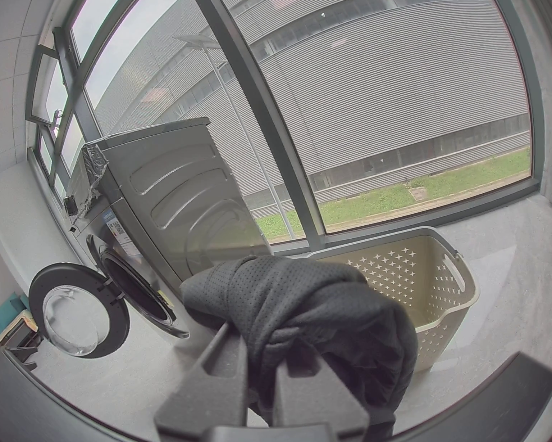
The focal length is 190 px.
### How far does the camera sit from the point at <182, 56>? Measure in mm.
721mm

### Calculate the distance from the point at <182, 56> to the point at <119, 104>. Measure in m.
0.724m

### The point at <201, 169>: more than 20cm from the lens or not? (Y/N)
Y

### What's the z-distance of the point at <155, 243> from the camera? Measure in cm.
31.9cm

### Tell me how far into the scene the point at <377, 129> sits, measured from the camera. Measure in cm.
72.6cm

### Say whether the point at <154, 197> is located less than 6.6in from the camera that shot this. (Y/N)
N

